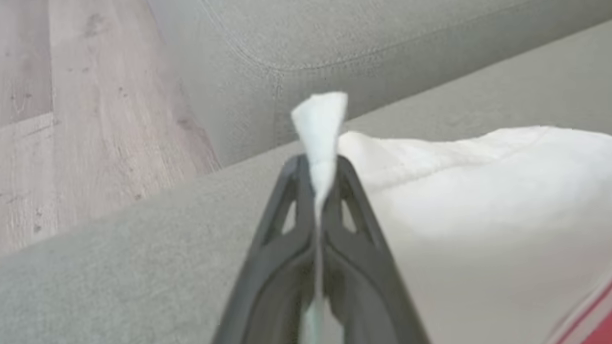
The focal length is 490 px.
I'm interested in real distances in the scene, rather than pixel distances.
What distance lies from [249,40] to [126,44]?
82.8 cm

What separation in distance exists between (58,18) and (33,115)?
1.523 feet

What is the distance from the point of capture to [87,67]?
113.8 cm

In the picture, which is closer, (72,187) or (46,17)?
(72,187)

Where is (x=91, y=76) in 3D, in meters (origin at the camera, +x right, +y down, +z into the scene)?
(-0.488, -0.218, 1.104)

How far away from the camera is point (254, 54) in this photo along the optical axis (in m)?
0.48

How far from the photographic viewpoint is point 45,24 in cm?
132.7

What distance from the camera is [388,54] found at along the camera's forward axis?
0.47 metres

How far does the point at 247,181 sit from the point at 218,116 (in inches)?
10.34

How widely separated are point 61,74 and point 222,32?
0.76 meters

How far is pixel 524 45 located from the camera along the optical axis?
1.690 feet

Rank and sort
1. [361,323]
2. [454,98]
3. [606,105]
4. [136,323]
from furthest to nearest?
1. [454,98]
2. [606,105]
3. [136,323]
4. [361,323]

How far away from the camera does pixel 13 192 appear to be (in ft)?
2.80

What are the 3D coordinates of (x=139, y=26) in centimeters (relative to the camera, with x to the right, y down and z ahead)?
(-43.7, -38.3, 126.2)

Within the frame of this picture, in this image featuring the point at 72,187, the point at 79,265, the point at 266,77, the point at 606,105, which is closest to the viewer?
the point at 79,265

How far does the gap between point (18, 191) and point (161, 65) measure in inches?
16.37

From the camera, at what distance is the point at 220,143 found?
57.7 centimetres

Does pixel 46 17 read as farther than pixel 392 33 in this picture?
Yes

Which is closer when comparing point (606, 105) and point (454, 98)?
point (606, 105)

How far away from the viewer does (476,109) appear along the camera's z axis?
1.076 ft

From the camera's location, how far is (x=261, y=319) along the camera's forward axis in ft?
0.23

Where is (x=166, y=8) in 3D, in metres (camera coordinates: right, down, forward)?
(-0.219, -0.257, 0.752)

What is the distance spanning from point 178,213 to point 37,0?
147.5 centimetres
